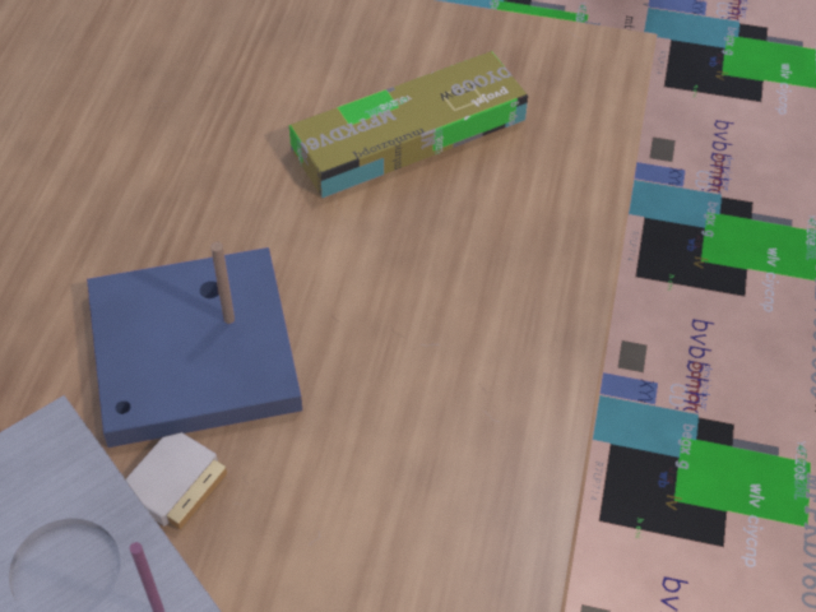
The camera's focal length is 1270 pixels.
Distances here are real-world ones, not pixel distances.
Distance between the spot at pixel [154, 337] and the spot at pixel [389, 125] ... 17.5 centimetres
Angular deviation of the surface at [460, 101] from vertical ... 90°
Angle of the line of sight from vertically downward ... 36°
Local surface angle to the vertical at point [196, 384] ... 90°
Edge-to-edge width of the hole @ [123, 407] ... 0.7 centimetres
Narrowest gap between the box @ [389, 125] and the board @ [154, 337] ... 5.0 centimetres
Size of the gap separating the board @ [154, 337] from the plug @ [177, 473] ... 0.5 centimetres
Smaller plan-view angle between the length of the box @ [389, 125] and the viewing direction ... 61°
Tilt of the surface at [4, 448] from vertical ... 90°
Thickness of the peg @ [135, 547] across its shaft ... 0.4 centimetres
